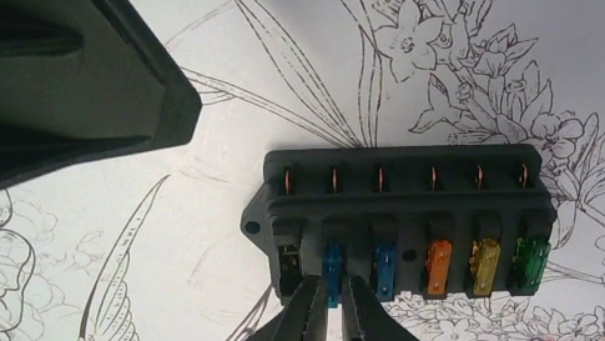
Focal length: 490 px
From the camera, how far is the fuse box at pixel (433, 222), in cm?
Approx. 14.9 cm
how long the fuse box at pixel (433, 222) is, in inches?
Approx. 4.1 in
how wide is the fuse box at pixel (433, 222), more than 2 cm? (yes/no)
Yes
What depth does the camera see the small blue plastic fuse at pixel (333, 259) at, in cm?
Approx. 15.1 cm
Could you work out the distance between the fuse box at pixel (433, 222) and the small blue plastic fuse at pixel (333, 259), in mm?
Approx. 32 mm
